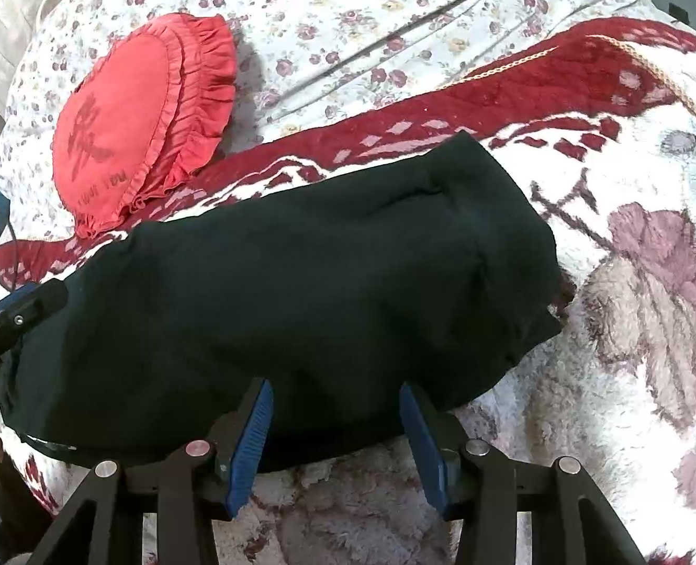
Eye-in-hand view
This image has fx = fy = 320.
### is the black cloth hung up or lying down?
it's lying down, spread out on the blanket.

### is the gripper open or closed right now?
it's open, with a wide gap between the two fingers.

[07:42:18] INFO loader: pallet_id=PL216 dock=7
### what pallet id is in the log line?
PL216

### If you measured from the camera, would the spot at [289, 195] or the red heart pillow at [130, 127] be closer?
the spot at [289, 195]

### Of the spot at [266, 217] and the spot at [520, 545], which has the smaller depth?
the spot at [520, 545]

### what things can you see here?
black clothing, a red ruffled pillow, a patterned blanket, floral fabric and gripper fingers

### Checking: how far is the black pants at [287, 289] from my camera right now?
0.149 m

